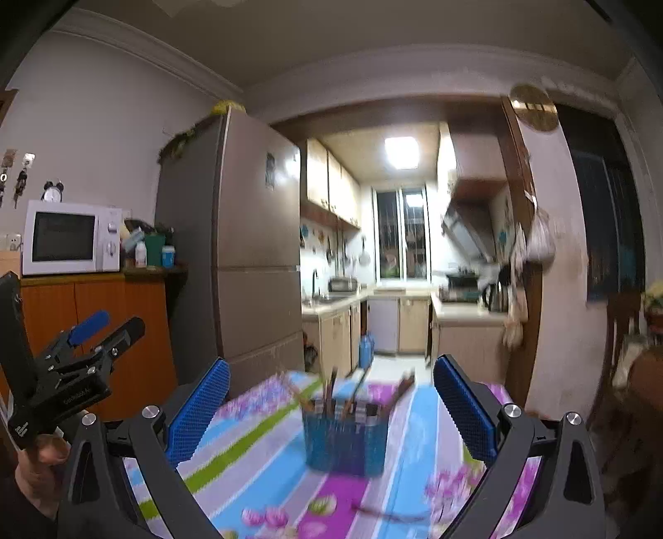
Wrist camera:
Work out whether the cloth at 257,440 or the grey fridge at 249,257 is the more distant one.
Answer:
The grey fridge.
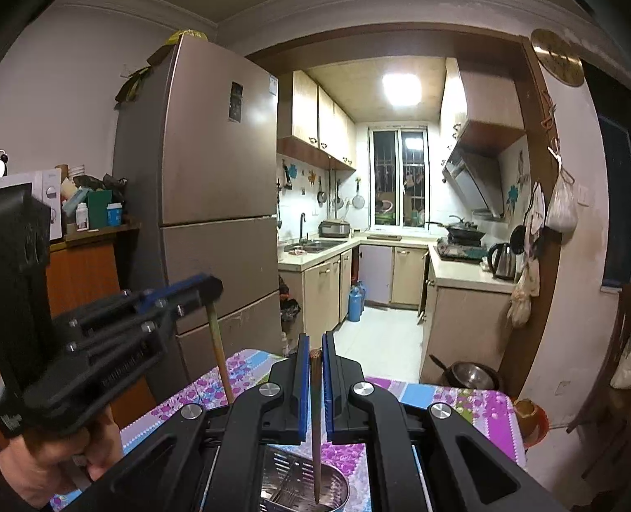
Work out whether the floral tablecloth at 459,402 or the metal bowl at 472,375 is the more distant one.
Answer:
The metal bowl.
